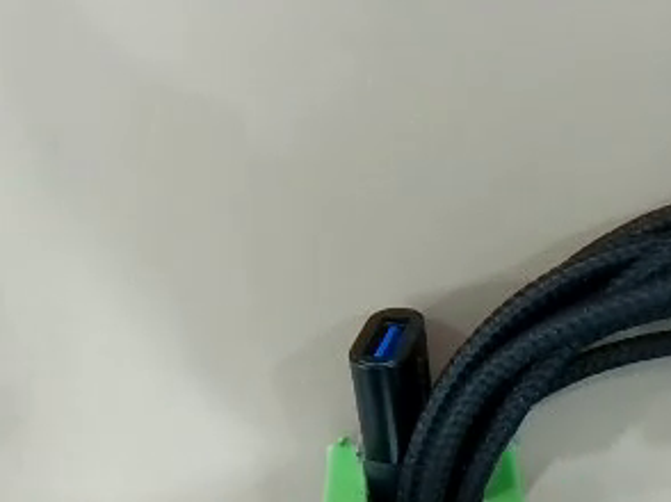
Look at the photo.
Query: Determine whether the spot at 51,393 or the blue-tipped USB plug located at 384,366 is closer to the camera. Answer in a sentence.
Result: Between the spot at 51,393 and the blue-tipped USB plug located at 384,366, the one that comes first in depth is the blue-tipped USB plug located at 384,366.
Query: Estimate the camera's range to the spot at 594,144. Round it. Answer in a sentence.
Result: The distance from the camera to the spot at 594,144 is 5in.
Query: So is the spot at 357,112 further from the camera than 7in, would you say? Return a boolean.
Result: False
Query: Any idea how far the spot at 628,192 is from the blue-tipped USB plug located at 384,366? Round it. Answer in a sentence.
Result: Between the spot at 628,192 and the blue-tipped USB plug located at 384,366, the distance is 2in.
Query: How far from the spot at 51,393 is the spot at 304,10? Round it. Answer in a sentence.
Result: The estimated distance from the spot at 51,393 to the spot at 304,10 is 3in.
Query: what's the real distance the spot at 160,211 to the spot at 594,144
Round it. Answer in a sentence.
Result: The Euclidean distance from the spot at 160,211 to the spot at 594,144 measures 3in.
